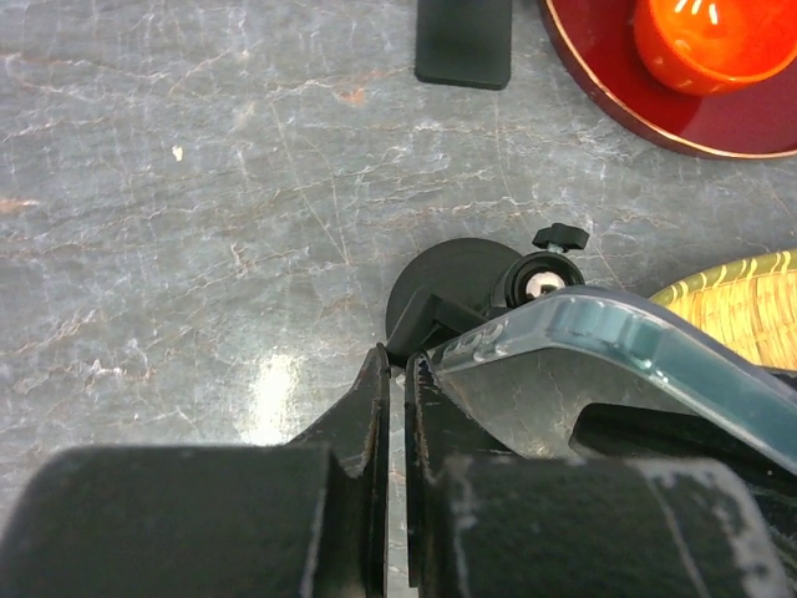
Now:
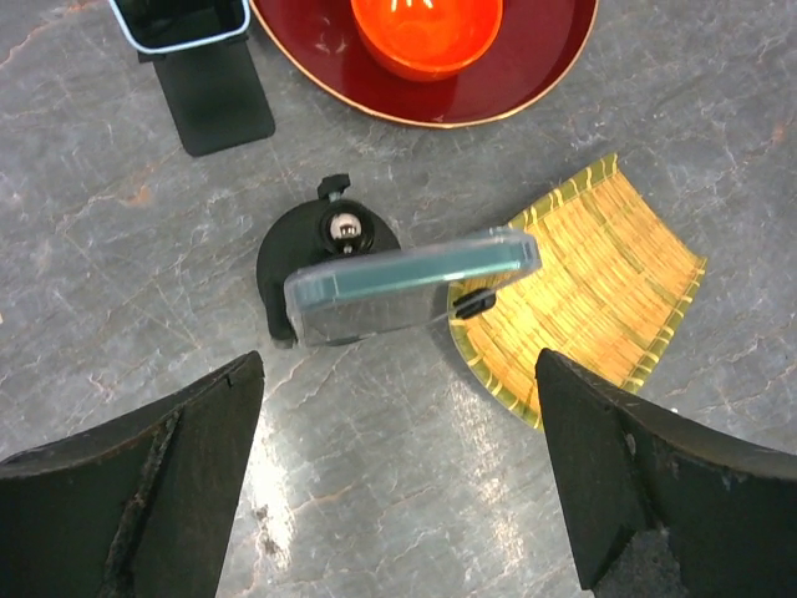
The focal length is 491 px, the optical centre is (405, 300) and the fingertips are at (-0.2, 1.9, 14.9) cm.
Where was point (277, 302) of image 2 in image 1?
[442, 258]
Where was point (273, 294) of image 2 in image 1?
[440, 248]
